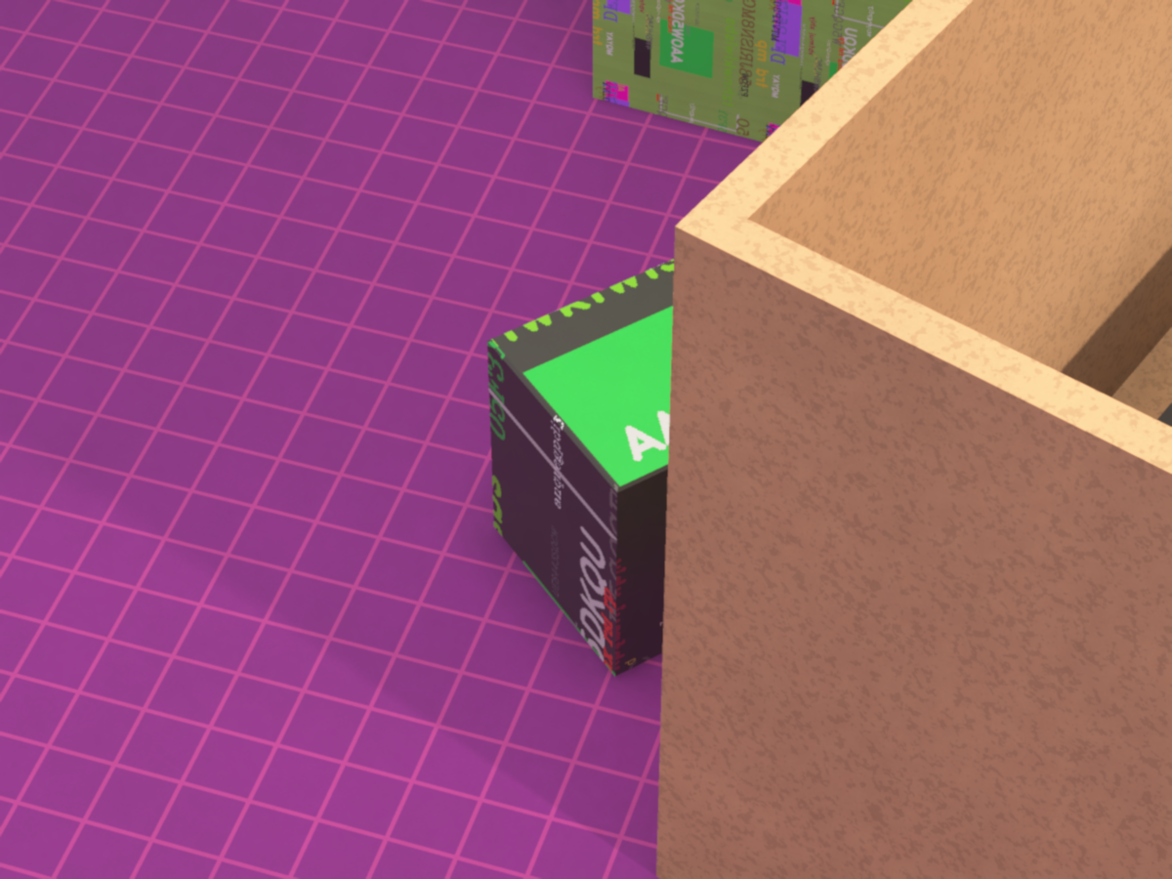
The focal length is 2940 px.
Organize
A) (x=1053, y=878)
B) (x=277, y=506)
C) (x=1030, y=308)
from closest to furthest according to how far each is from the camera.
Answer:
1. (x=1053, y=878)
2. (x=1030, y=308)
3. (x=277, y=506)

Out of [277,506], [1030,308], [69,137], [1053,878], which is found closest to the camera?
[1053,878]

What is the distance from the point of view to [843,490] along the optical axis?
58.9 cm

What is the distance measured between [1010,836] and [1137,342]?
247 mm

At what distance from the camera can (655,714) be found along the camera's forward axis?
2.513 ft

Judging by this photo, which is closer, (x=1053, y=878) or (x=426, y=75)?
(x=1053, y=878)

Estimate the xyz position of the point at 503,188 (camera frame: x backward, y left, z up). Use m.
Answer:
(-0.904, 0.025, 0.077)

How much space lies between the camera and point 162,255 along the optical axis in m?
0.884

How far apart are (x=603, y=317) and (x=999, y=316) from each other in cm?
10.4

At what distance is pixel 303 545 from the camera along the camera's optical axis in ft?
2.643

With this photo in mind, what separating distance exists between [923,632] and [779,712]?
6.1 centimetres

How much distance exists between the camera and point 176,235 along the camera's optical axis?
0.890 m

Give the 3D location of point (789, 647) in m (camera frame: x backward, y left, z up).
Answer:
(-0.634, -0.044, -0.045)

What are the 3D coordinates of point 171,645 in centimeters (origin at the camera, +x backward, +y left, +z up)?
(-78.2, 11.0, -5.5)

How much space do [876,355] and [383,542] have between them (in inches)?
10.89

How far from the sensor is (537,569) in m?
0.793

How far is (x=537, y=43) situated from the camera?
0.952 meters

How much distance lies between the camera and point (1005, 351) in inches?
21.55

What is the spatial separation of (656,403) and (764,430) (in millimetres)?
148

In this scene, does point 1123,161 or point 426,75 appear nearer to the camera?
point 1123,161

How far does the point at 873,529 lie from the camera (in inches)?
23.25

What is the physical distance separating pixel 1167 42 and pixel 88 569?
0.318m
